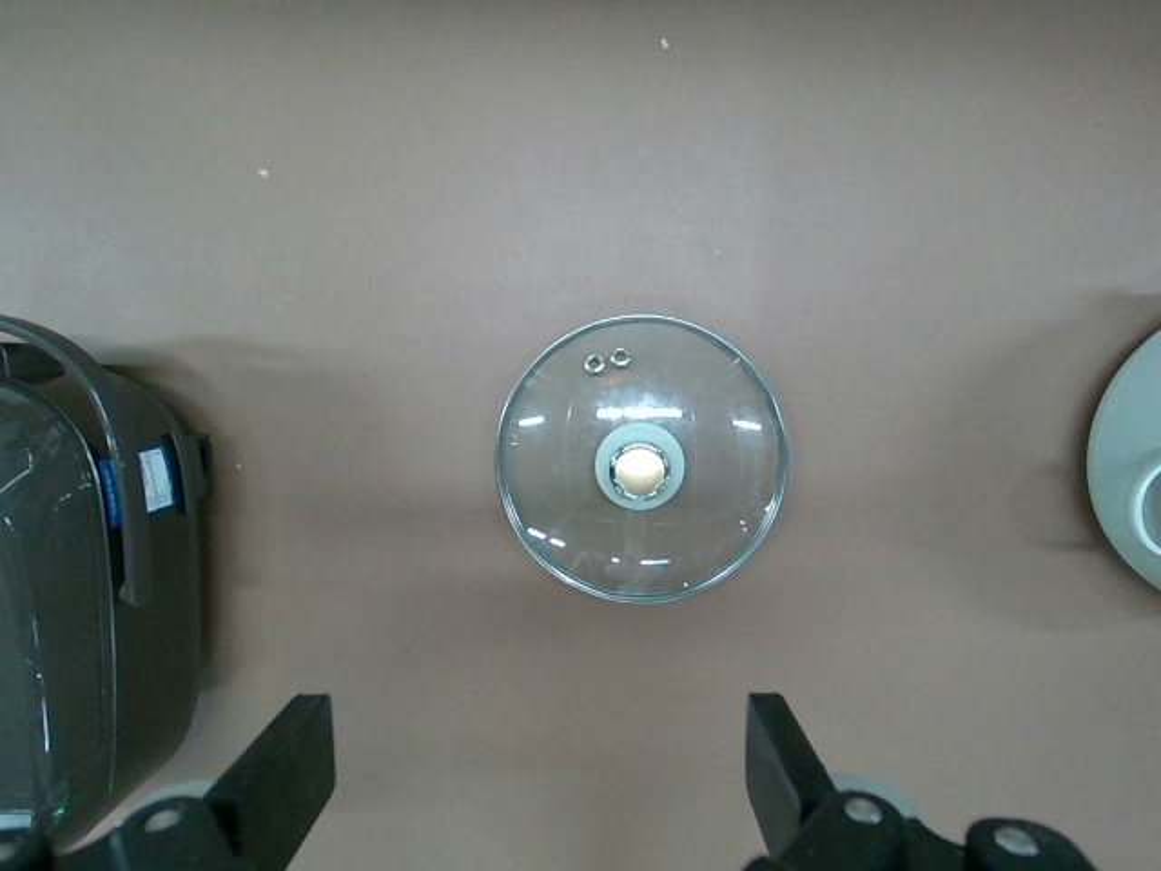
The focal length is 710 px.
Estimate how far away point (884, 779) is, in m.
0.606
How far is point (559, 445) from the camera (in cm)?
58.7
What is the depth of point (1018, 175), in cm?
54.3
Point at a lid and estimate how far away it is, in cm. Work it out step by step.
Location: (643, 445)
Opposite edges: (497, 459), (786, 459)
Apparent size = 786 - 497 = 289 px
Actual size ≈ 23.9 cm
Distance from the camera = focal length × actual size / apparent size = 710 × 23.9 / 289 = 58.7 cm
